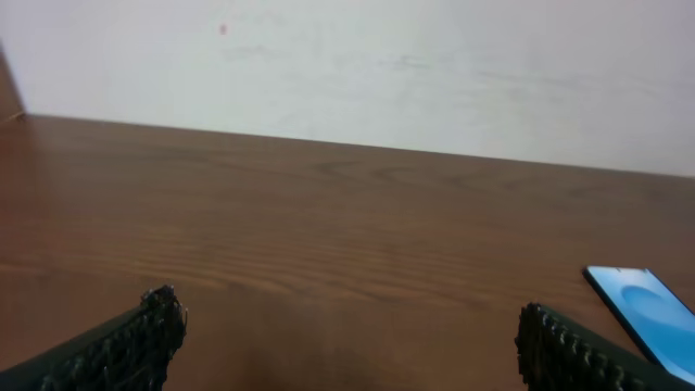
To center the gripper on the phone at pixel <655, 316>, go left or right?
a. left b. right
b.
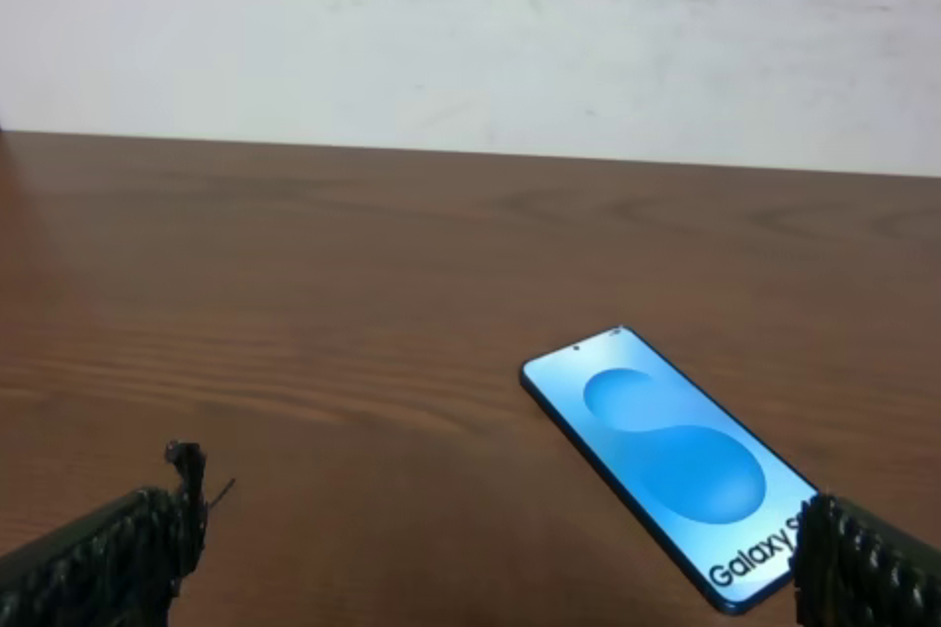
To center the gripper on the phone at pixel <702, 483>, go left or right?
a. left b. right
b.
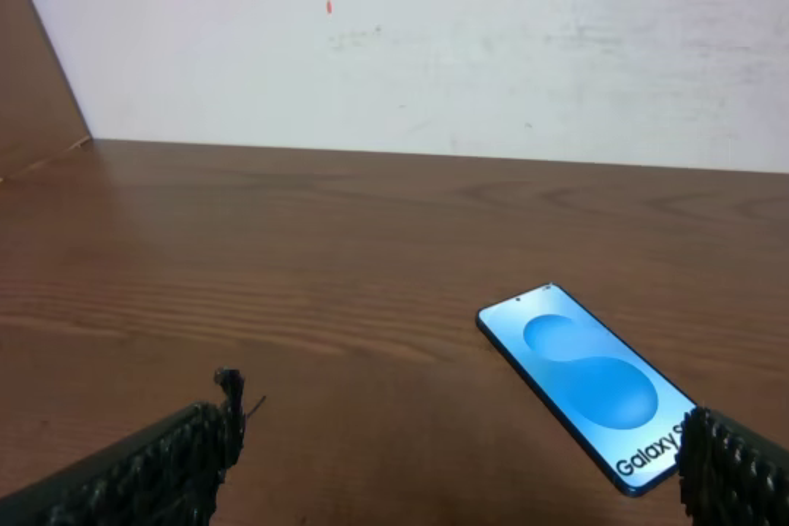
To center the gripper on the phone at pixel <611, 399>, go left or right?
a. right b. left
a.
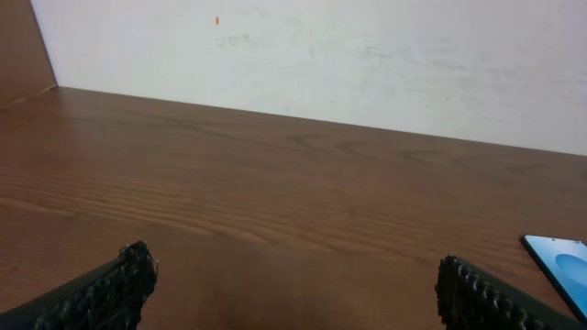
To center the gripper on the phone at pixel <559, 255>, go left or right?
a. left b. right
b.
